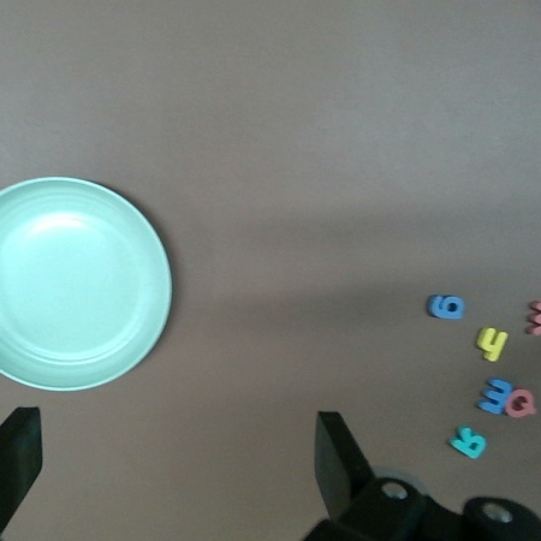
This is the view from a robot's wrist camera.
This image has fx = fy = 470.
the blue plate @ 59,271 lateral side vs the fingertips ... Left
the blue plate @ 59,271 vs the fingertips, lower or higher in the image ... Higher
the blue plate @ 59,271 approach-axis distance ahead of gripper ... 28 cm
